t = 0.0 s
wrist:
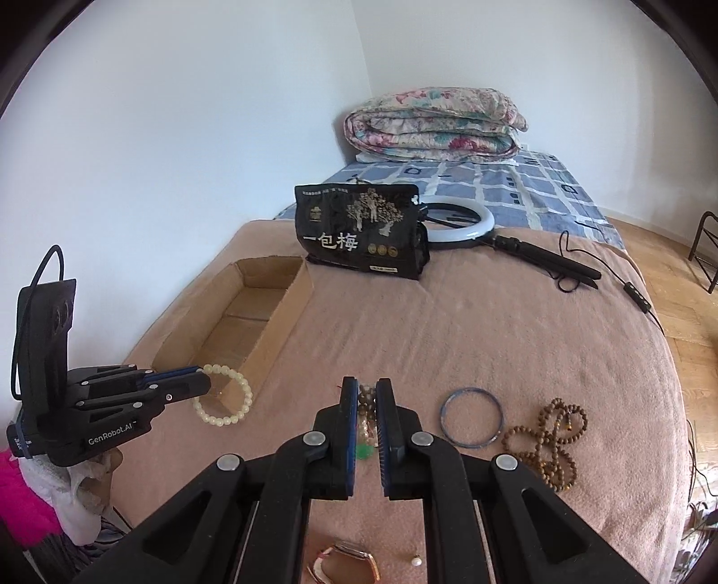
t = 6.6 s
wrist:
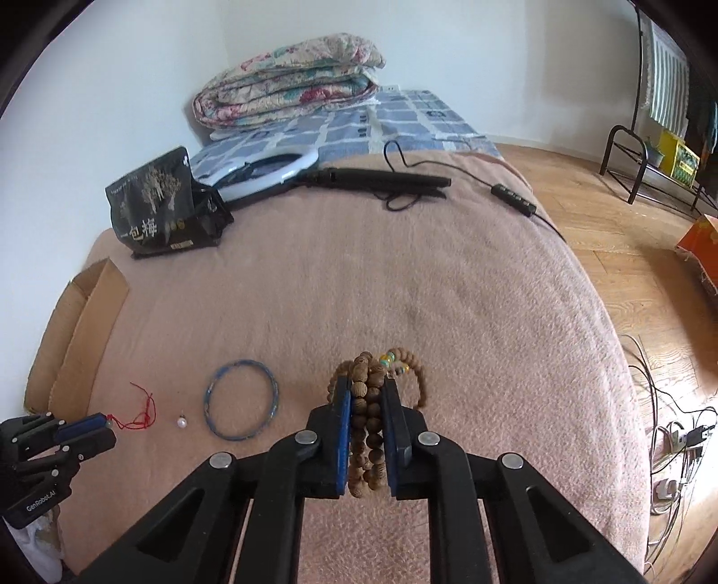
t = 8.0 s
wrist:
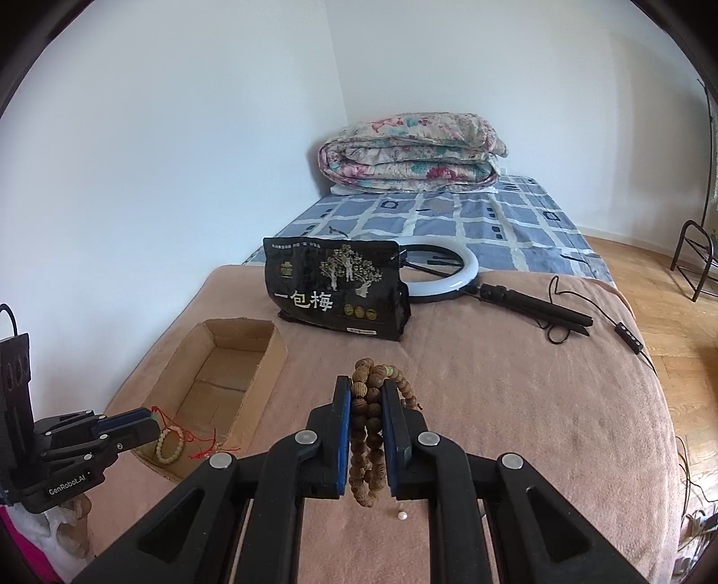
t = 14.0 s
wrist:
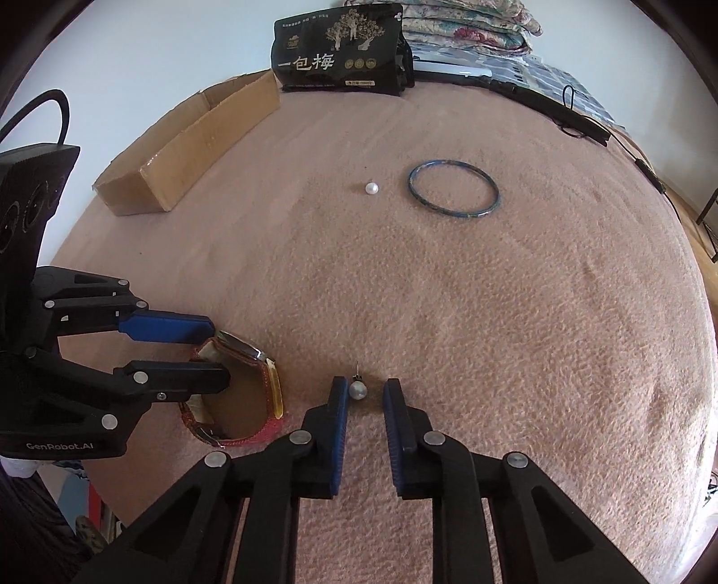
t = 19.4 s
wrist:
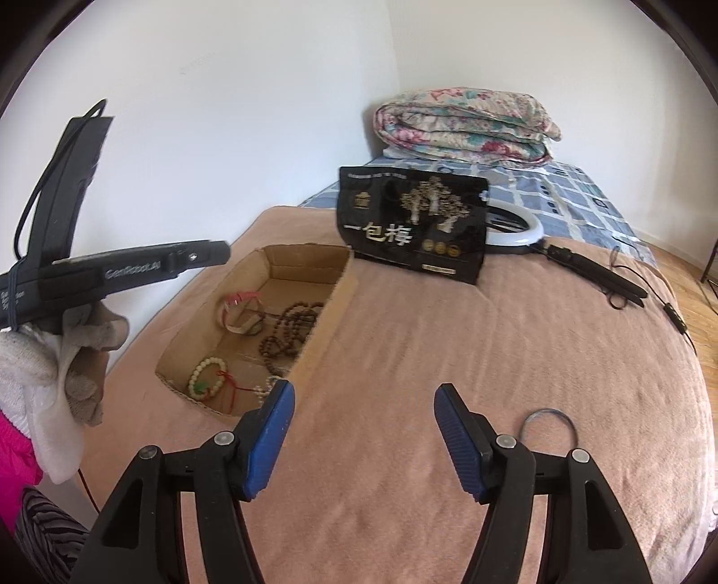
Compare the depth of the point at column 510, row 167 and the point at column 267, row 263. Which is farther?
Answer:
the point at column 510, row 167
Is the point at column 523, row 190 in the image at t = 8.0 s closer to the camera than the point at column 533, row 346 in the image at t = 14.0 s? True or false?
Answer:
false
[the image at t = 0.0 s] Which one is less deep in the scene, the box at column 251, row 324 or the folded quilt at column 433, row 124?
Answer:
the box
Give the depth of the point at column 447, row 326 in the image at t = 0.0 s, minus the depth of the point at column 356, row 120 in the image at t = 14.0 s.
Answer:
4.0 in
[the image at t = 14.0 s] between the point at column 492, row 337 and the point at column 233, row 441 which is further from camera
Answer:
the point at column 492, row 337
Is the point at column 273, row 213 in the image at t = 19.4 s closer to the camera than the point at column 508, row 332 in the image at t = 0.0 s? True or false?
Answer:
false
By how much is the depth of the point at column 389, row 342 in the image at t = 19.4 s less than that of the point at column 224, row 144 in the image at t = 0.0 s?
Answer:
10.0 in
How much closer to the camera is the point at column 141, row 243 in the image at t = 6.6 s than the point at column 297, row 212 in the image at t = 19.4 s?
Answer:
11.2 in
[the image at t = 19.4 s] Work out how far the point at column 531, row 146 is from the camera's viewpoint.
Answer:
30.0 in
